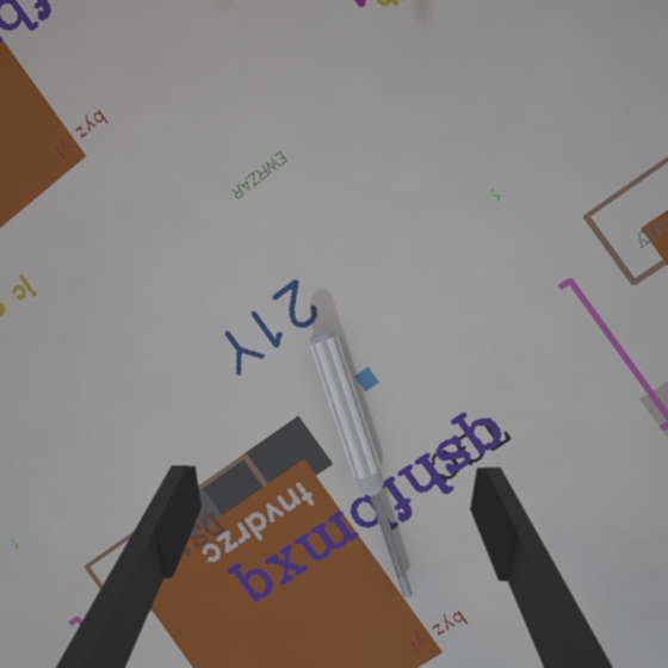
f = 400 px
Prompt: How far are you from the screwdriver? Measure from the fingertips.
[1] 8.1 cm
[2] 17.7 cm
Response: 1

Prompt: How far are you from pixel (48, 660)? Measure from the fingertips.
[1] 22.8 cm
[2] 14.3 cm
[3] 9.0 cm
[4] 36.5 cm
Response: 1

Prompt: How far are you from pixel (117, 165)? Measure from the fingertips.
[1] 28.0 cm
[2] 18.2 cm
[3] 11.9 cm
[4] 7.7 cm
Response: 2

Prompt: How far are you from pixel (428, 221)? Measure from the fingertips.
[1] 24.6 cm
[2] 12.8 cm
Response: 2

